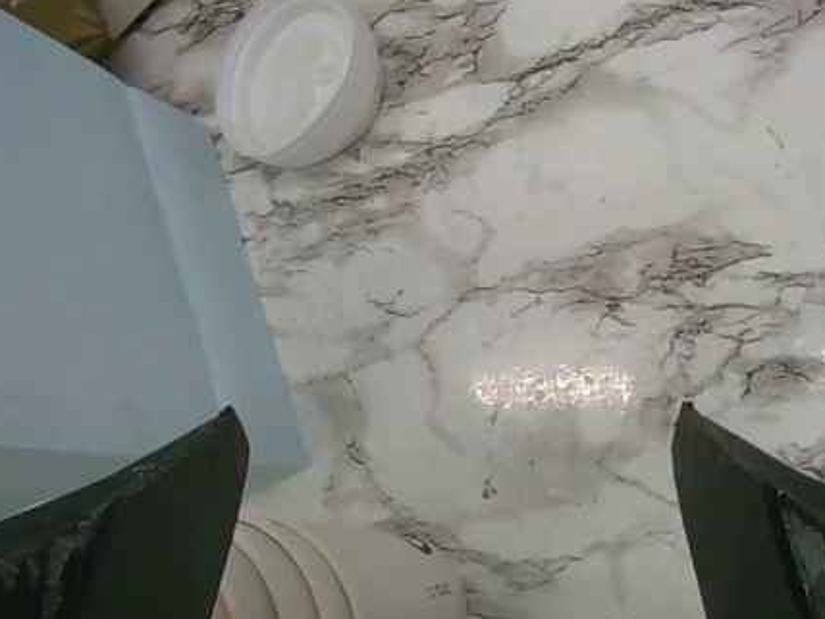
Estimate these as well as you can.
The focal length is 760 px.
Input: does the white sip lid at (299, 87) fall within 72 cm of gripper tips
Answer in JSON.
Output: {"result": true}
